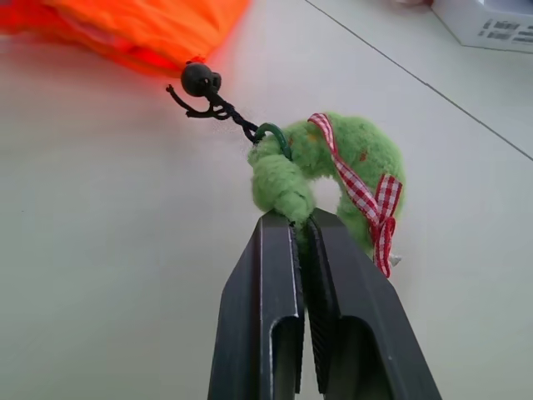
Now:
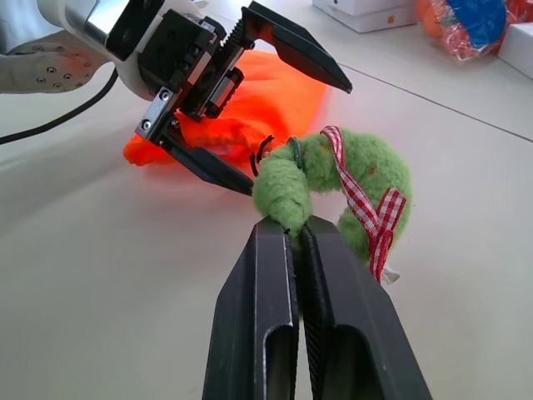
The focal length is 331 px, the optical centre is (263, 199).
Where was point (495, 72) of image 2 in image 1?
[425, 28]
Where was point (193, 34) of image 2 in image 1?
out of view
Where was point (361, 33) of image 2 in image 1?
out of view
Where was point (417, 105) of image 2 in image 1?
[347, 42]
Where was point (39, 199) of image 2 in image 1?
out of view
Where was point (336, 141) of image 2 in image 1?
moved
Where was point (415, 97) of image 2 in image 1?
[347, 33]
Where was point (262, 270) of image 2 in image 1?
on the gripper
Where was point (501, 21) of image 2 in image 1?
out of view
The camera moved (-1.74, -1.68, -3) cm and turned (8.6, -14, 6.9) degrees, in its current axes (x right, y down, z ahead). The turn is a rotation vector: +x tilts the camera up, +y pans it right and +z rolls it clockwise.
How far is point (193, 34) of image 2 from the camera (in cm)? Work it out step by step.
Same point in image 1: out of view, so can't triangulate
Estimated depth ≈ 17.7 cm
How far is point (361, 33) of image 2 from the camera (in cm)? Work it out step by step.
Same point in image 1: out of view, so can't triangulate
Estimated depth ≈ 44.5 cm
